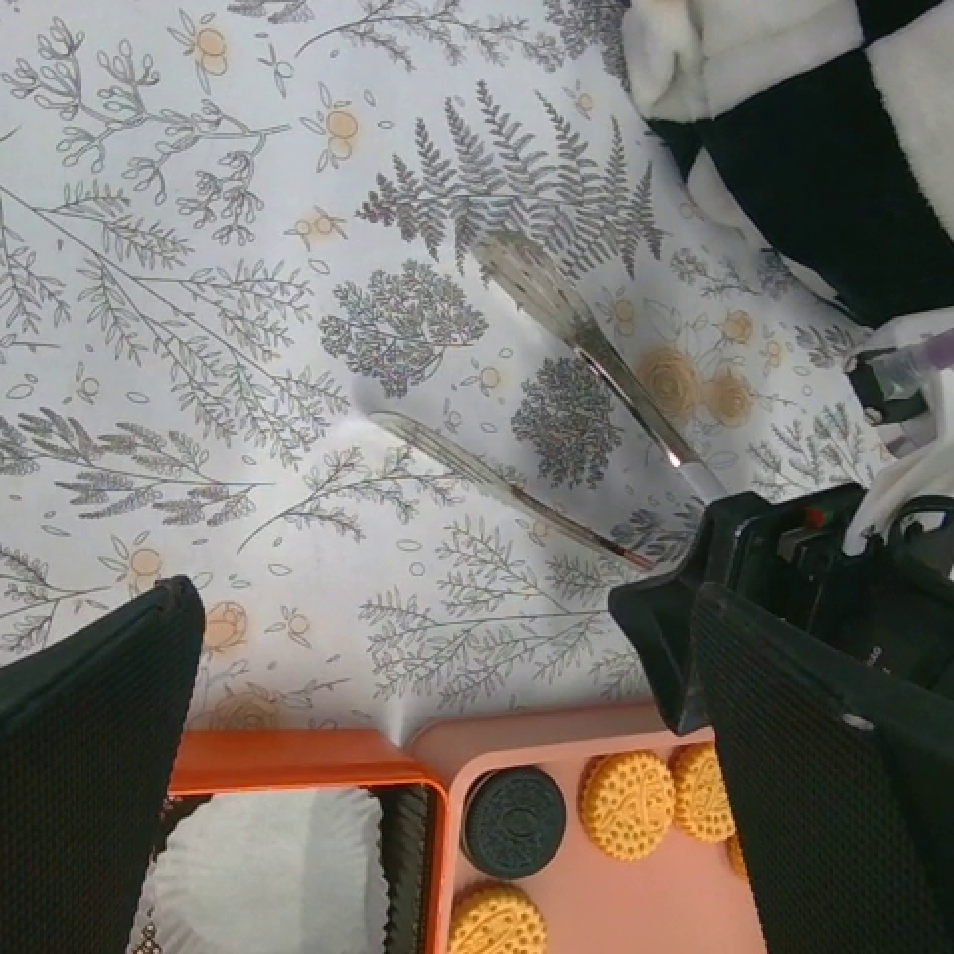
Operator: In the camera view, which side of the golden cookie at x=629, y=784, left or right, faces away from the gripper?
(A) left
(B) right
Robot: (B) right
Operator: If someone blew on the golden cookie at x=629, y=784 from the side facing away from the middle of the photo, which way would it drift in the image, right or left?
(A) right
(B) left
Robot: (B) left
